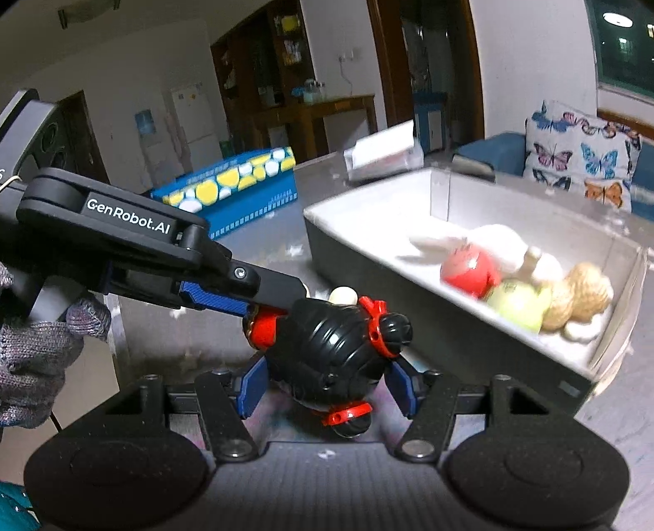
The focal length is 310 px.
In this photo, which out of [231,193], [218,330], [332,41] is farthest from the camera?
[332,41]

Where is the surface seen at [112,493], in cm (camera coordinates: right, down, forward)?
(-3.7, 3.9, 3.3)

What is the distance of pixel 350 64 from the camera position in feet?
7.653

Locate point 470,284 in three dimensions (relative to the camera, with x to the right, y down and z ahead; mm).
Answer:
(109, 13, 217)

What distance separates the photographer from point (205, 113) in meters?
3.825

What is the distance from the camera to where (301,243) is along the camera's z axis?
410mm

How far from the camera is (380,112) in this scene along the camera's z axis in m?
2.413

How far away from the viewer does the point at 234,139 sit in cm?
419.0

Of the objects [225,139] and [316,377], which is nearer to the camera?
[316,377]

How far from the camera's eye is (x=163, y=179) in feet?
13.293

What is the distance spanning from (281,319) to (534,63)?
2128mm

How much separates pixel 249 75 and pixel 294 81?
3.685 feet

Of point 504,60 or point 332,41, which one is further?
point 332,41

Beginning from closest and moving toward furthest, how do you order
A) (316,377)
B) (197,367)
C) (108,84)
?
(316,377), (197,367), (108,84)

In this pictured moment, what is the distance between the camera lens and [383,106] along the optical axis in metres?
2.351

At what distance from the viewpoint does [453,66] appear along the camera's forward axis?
3063mm

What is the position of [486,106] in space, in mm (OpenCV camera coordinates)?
(1065, -1085, 1692)

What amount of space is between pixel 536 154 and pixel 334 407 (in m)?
1.675

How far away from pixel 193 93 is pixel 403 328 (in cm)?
466.1

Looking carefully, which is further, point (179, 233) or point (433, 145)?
point (433, 145)

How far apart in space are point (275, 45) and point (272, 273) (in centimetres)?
384.4

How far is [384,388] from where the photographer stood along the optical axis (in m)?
0.203

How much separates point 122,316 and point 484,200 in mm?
473
